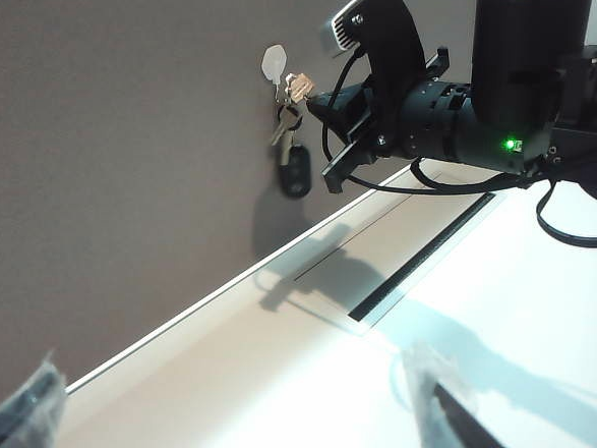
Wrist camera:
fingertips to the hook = 37.0 cm
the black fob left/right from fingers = right 2.1 cm
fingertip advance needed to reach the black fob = 39.4 cm
